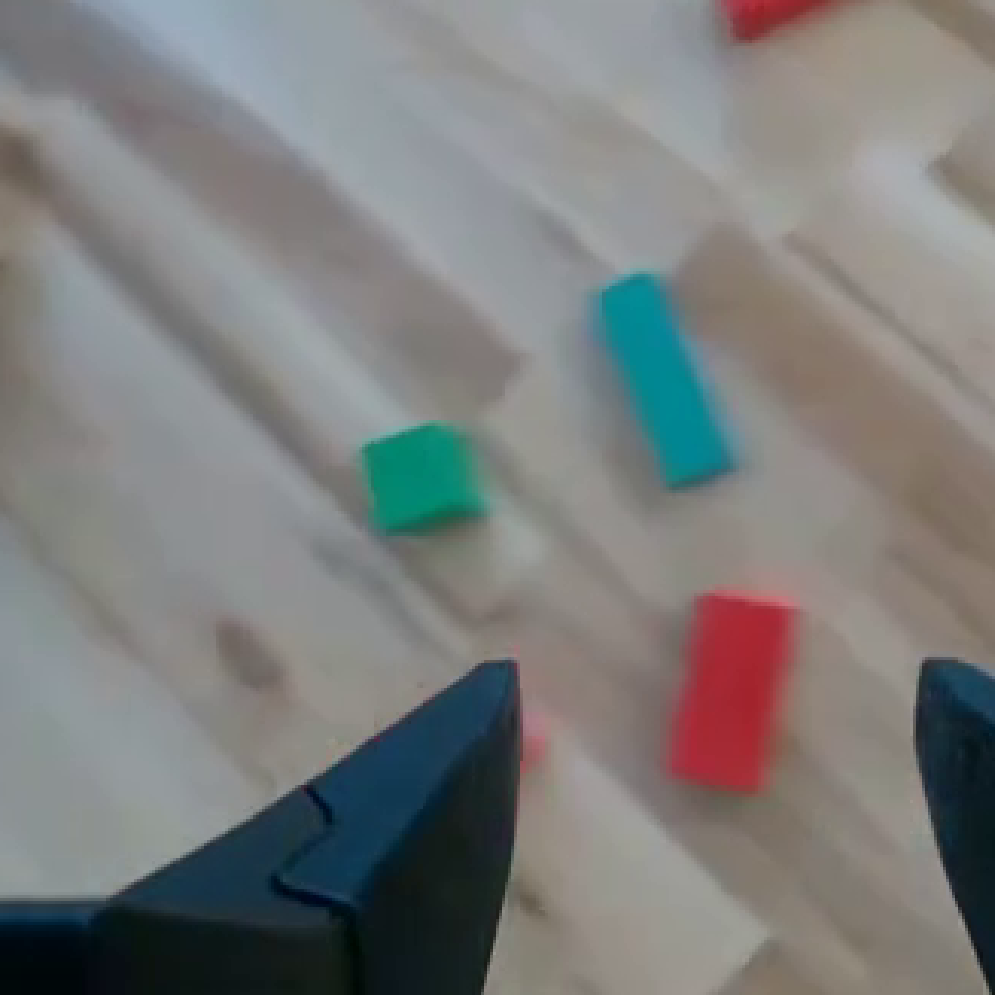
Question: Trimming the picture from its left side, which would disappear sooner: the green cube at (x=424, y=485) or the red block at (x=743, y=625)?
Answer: The green cube

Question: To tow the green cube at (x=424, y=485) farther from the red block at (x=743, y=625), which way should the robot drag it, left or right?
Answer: Left

